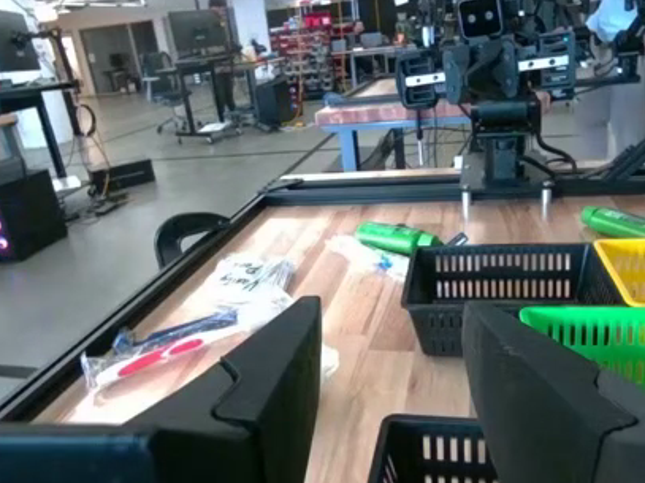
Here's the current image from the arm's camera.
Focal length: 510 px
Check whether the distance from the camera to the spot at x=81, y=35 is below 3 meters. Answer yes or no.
no
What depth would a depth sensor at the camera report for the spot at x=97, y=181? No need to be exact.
3.7 meters
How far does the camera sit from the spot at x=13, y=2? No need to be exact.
3.7 meters
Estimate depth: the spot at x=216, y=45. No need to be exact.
4.4 meters
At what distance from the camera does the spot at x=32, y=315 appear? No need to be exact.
2.4 meters
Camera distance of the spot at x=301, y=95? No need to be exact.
4.5 meters
